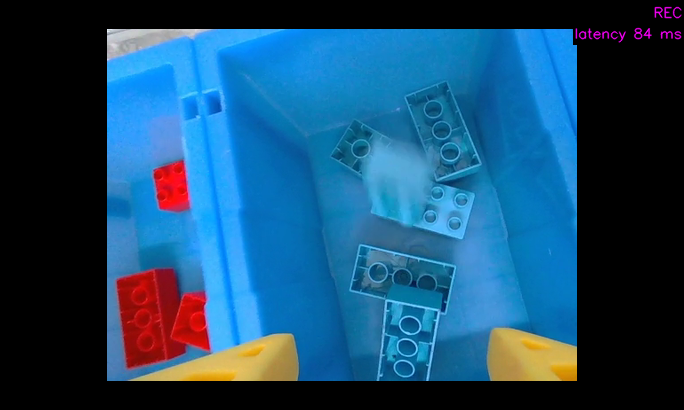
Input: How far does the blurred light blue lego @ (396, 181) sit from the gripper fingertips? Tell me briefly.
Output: From the fingertips, the distance to the blurred light blue lego @ (396, 181) comes to 0.148 m.
